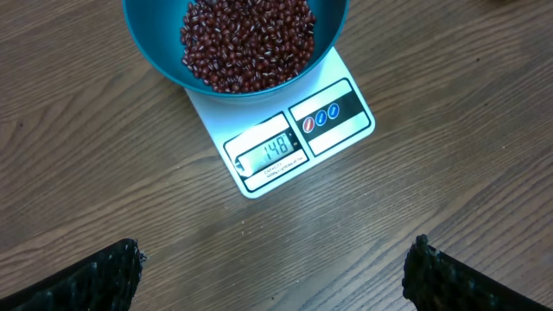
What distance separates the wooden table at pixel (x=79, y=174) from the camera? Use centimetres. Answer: The wooden table at pixel (x=79, y=174) sits about 29.0 cm away.
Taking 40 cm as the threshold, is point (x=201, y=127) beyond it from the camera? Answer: nope
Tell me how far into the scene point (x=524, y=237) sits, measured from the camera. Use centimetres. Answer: About 28.6 cm from the camera.
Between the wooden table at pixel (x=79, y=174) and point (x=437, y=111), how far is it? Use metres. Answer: Somewhere around 0.385 m.
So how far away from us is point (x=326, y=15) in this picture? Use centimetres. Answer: The depth is 24.4 cm.
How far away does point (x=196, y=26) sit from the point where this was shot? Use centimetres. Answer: The camera is 25.9 cm from point (x=196, y=26).
